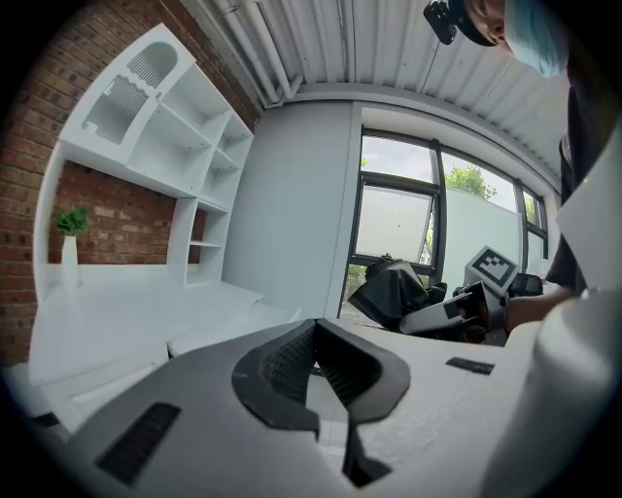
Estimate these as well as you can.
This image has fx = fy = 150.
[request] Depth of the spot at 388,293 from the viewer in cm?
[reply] 18.3
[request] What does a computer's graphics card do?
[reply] It processes and renders images for output to a display.
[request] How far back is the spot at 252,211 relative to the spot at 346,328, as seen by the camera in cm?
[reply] 119.6
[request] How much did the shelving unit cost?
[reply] Can't tell from the photo.
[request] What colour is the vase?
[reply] The vase is white.
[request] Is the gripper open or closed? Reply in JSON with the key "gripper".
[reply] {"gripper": "open"}
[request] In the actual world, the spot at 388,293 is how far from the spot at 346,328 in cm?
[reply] 12.3
